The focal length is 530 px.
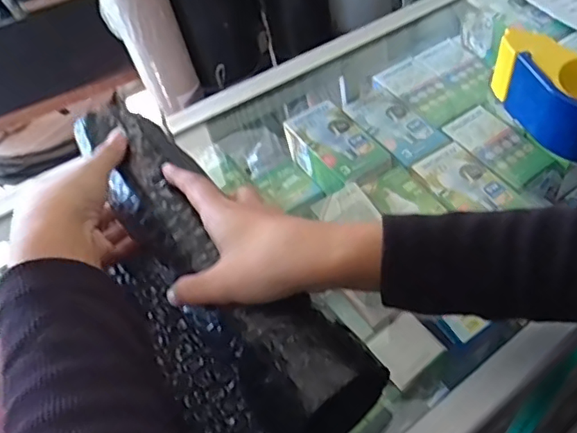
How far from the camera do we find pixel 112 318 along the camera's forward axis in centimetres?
29.1

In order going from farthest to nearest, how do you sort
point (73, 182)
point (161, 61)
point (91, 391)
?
point (161, 61)
point (73, 182)
point (91, 391)

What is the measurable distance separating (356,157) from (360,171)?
0.017m

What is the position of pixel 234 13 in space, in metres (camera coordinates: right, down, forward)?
(-0.116, -0.481, 1.347)

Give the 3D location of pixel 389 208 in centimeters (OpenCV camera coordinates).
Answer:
(10.1, -0.8, 52.1)

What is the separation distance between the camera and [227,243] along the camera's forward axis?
0.310 metres

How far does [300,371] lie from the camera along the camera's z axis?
0.935 feet

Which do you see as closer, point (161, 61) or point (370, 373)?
point (370, 373)

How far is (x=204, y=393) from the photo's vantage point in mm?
360

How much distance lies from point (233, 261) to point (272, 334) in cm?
4.5

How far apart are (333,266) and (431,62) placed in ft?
1.461

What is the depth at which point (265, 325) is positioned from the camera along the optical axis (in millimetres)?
305

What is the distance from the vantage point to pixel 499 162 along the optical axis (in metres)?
0.524

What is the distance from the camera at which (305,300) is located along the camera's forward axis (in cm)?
31.7

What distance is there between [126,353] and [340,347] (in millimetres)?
105

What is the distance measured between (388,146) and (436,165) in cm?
5.8

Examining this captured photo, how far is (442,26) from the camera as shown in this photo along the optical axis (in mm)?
652

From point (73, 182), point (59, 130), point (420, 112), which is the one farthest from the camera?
point (59, 130)

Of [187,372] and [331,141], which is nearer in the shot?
[187,372]

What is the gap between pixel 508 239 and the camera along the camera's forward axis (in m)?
0.263

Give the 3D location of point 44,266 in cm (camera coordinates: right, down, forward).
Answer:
(-11.5, 2.5, 29.5)

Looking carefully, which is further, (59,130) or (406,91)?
(59,130)

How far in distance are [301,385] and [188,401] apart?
105 millimetres
